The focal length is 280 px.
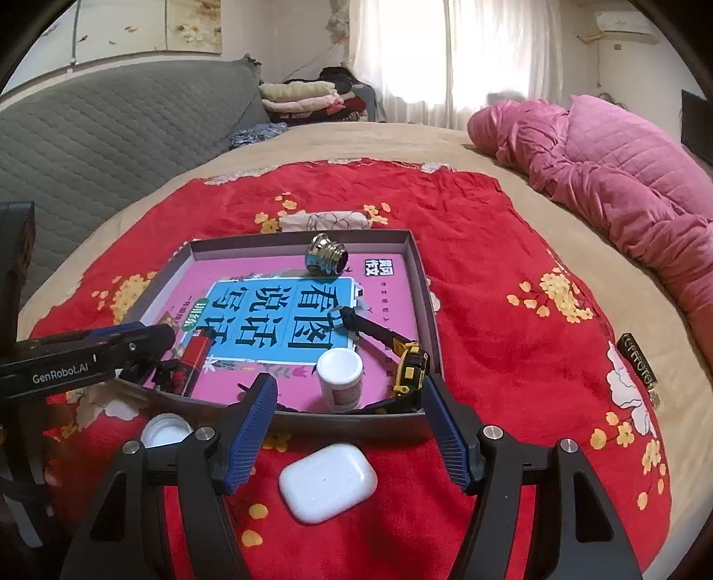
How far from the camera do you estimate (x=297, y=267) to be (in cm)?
31.2

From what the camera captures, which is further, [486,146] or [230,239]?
[486,146]

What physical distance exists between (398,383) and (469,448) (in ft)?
0.292

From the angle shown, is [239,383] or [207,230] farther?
[207,230]

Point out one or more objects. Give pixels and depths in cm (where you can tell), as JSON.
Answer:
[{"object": "white earbud case", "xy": [327, 482], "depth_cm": 14.0}, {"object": "grey headboard", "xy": [111, 134]}, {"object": "pink quilt", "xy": [624, 188]}]

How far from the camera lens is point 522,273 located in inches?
11.70

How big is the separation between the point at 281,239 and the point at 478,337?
0.247 meters

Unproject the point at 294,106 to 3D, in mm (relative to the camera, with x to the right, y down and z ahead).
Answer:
(-375, -1312, 1438)

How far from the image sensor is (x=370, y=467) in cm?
15.0

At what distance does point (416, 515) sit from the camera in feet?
0.419

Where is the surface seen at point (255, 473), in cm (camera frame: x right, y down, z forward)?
(-6.5, 11.4, 15.5)

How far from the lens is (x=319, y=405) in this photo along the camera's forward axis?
0.185m

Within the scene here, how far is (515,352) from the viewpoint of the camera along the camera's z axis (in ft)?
0.703

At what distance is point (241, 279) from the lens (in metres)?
0.303

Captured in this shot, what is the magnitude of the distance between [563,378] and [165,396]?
32.8cm

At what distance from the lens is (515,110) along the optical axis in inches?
24.26

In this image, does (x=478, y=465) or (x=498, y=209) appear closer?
(x=478, y=465)

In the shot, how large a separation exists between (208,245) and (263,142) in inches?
40.40
